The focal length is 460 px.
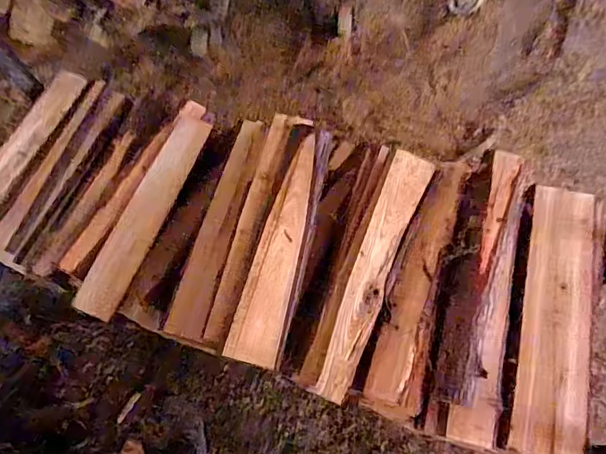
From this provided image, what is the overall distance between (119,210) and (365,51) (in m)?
0.994

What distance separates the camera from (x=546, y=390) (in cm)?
77.5

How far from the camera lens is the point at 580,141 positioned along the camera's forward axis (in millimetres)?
1432

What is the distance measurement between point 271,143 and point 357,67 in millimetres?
717

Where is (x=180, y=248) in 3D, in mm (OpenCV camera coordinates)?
(-280, 48, 1064)

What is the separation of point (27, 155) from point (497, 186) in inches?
43.17

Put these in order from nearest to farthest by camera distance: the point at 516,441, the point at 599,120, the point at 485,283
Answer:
the point at 516,441 → the point at 485,283 → the point at 599,120

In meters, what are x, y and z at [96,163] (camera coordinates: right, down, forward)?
(-0.509, -0.157, 1.147)

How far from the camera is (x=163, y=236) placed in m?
1.044

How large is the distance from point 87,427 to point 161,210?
596 millimetres

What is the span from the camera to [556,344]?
0.806 m

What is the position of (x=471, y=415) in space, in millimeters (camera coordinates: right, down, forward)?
(277, 311, 765)

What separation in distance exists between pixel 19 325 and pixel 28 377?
0.135 meters

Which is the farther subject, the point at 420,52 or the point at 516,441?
the point at 420,52

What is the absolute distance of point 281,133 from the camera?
3.342ft

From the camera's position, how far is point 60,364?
3.975ft

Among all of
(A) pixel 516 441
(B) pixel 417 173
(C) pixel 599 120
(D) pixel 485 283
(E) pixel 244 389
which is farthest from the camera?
(C) pixel 599 120

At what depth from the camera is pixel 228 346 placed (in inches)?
32.18

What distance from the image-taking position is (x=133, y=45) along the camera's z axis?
1.447m

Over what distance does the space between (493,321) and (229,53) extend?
123.3cm

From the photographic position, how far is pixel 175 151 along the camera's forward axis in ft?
3.589

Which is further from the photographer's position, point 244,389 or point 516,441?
point 244,389

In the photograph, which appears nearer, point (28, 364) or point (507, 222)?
point (507, 222)
